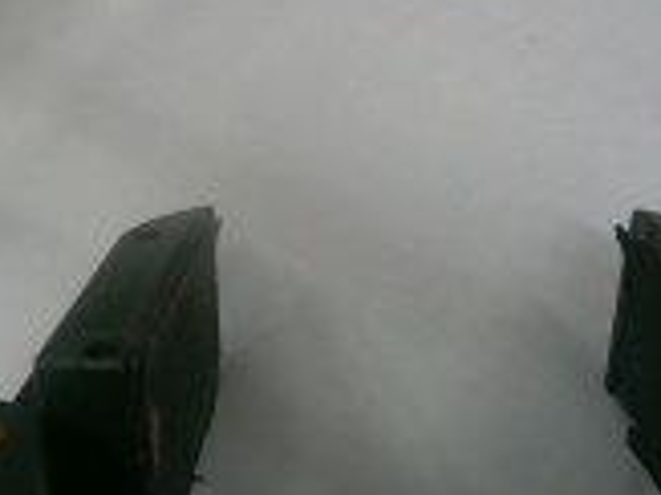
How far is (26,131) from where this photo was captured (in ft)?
0.415

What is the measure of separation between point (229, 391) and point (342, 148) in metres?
0.039

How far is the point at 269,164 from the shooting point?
0.124m

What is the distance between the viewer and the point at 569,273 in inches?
4.57

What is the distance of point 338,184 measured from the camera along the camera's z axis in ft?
0.402

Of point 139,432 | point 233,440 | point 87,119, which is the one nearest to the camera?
point 139,432

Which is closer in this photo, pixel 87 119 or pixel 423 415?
pixel 423 415

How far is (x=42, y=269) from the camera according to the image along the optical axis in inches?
4.56

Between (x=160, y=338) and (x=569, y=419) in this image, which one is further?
(x=569, y=419)

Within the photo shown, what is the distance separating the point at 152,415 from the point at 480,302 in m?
0.057

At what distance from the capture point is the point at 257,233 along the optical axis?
0.119m

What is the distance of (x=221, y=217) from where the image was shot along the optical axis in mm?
120

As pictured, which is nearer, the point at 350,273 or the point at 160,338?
the point at 160,338

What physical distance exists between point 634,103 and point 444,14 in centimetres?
3.2

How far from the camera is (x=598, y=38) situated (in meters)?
0.136

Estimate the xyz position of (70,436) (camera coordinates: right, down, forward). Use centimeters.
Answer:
(-1.9, 1.4, 6.6)

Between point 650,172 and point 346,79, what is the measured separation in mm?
46

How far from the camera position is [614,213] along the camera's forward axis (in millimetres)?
121

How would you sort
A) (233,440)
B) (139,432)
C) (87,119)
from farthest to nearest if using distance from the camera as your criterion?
(87,119) > (233,440) > (139,432)

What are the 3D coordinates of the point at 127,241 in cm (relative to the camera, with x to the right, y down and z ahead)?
(-2.0, -0.1, 8.6)

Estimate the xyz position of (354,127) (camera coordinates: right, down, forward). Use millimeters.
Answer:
(4, -17, 127)
